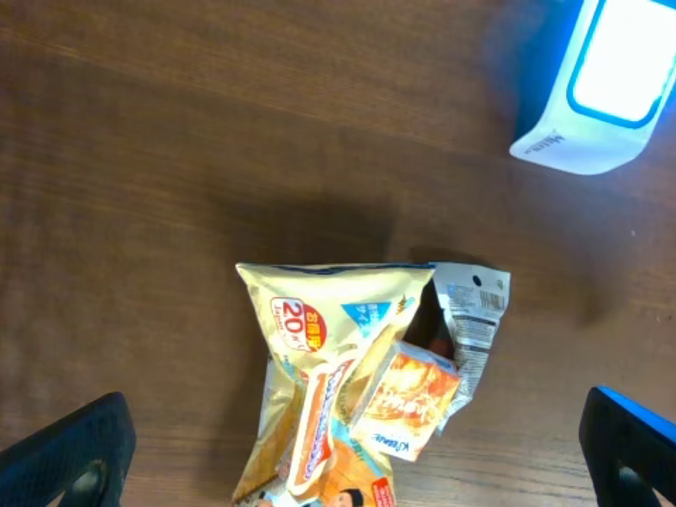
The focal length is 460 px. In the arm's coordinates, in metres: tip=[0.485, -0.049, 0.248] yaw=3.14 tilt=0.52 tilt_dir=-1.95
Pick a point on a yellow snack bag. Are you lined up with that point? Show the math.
Yellow snack bag: pixel (335, 310)
Spot straight below the gripper: (295, 317)
Gap right in the image ≈ 0.026 m
Gap up in the image ≈ 0.003 m
Image right, in the arm's axes = (cos(yaw), sin(yaw)) = (cos(3.14), sin(3.14)) = (-1.000, 0.002)
Image up, in the arm's axes = (-sin(yaw), cos(yaw)) = (-0.002, -1.000)
Move = gap right × image right + gap up × image up = 0.026 × (-1.000, 0.002) + 0.003 × (-0.002, -1.000) = (-0.026, -0.003) m
Goal = tip + move = (0.485, -0.049) + (-0.026, -0.003) = (0.459, -0.052) m
Length of the move = √((-0.026)² + (-0.003)²) = 0.026 m
Lined up (within 0.02 m)? 0.026 ≥ 0.02, so no
